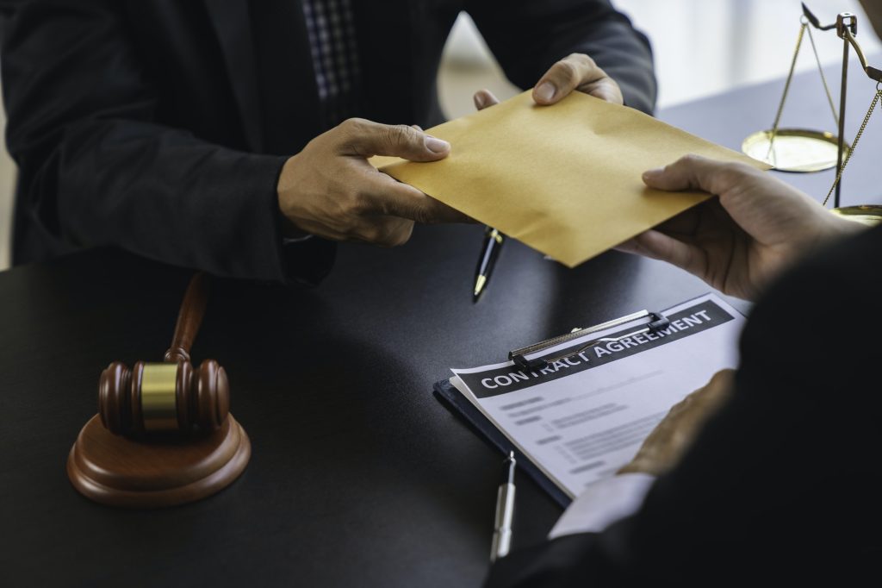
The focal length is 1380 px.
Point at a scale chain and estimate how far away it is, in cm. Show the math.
Location: (785, 89)
Opposite edges: (766, 159), (804, 24)
Span in the image = sqrt((804 - 766)^2 + (159 - 24)^2) = 140 px
True span: about 13.9 cm
Distance from the camera = focal length * true span / span in the image = 1380 * 13.9 / 140 = 137.0 cm
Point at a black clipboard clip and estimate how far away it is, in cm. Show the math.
Location: (580, 331)
Opposite edges: (510, 359), (665, 317)
Span in the image = sqrt((665 - 510)^2 + (359 - 317)^2) = 161 px
True span: about 12.7 cm
Distance from the camera = focal length * true span / span in the image = 1380 * 12.7 / 161 = 108.9 cm
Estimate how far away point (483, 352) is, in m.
1.103
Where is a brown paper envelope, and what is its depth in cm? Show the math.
Location: (557, 173)
Opposite edges: (374, 162), (766, 166)
Span in the image = sqrt((766 - 374)^2 + (166 - 162)^2) = 392 px
True span: about 29.9 cm
Distance from the camera = focal length * true span / span in the image = 1380 * 29.9 / 392 = 105.3 cm
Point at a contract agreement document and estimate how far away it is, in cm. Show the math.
Location: (604, 392)
Opposite edges: (501, 432), (742, 326)
Span in the image = sqrt((742 - 501)^2 + (432 - 326)^2) = 263 px
True span: about 19.8 cm
Distance from the camera = focal length * true span / span in the image = 1380 * 19.8 / 263 = 103.9 cm
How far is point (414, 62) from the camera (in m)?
1.612
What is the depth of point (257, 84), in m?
1.501
